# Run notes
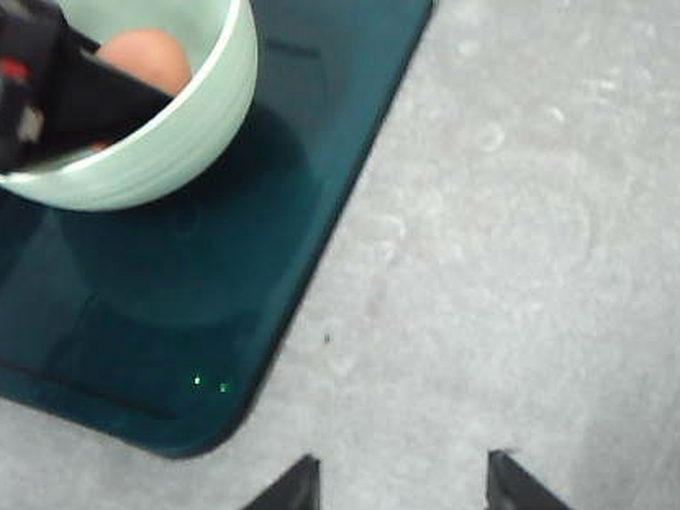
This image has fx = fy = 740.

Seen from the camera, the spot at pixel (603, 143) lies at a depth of 0.31 metres.
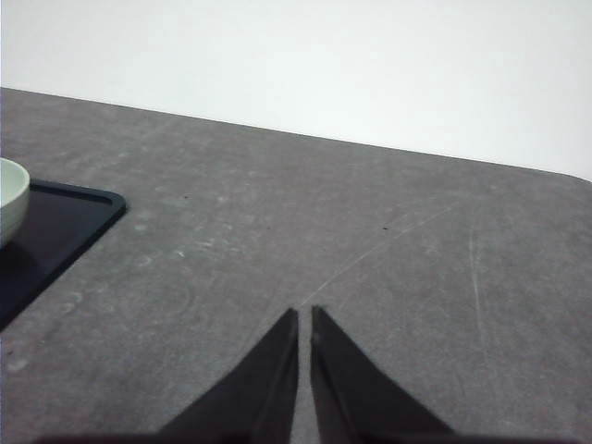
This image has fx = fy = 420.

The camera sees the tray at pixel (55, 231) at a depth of 0.37 metres.
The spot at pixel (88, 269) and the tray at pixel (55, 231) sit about 0.06 metres from each other.
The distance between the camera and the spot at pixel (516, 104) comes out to 0.67 metres.
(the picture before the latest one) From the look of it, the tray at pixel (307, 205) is 0.32 metres from the camera.
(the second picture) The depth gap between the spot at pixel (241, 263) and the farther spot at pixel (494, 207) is 0.19 metres.
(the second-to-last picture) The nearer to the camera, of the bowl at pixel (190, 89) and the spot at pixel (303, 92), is the bowl at pixel (190, 89).
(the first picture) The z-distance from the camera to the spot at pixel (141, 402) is 0.29 metres.
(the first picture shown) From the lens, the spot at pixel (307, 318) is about 0.30 metres away.
